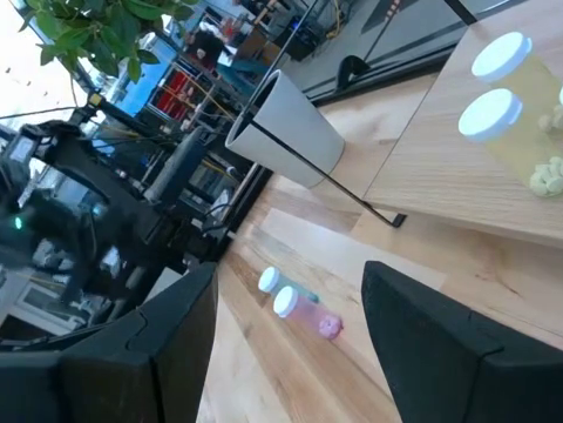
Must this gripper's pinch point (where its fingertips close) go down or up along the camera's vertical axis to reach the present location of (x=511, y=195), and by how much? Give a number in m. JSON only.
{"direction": "up", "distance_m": 0.029}

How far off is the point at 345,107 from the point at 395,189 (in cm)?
38.1

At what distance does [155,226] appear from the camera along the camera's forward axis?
2.288ft

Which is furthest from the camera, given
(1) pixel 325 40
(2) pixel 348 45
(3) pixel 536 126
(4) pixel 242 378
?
(1) pixel 325 40

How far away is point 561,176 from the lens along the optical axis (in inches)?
7.89

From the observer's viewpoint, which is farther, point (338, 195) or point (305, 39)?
point (305, 39)

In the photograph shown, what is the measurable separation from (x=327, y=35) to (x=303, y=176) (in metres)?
4.072

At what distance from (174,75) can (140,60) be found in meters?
3.247

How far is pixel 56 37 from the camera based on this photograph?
1.518ft

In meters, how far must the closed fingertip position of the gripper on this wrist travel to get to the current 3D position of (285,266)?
0.410

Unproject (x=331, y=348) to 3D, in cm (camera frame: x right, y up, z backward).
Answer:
(4.5, -12.5, -35.1)

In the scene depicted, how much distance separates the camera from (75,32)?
0.453m

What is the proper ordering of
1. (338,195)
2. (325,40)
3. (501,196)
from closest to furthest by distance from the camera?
1. (501,196)
2. (338,195)
3. (325,40)

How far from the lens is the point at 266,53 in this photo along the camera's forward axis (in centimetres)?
386.4

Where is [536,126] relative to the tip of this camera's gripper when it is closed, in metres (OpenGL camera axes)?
(0.123, 0.062, -0.087)

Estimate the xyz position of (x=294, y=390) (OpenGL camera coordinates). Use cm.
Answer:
(1.2, -16.9, -35.8)

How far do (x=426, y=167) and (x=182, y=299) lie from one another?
0.266m

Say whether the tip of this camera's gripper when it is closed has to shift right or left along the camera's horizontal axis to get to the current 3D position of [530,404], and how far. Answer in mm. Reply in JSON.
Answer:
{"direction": "right", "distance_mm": 29}

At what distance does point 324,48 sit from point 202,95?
139.1cm

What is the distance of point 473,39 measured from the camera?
1.145ft

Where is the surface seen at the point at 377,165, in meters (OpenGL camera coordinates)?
(0.112, 0.055, -0.461)

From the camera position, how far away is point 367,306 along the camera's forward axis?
4.09 inches

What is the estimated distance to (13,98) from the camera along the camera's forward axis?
145.03 inches

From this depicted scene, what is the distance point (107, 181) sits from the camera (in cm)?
71.4

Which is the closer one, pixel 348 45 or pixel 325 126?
pixel 325 126

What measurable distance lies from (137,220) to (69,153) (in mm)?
190
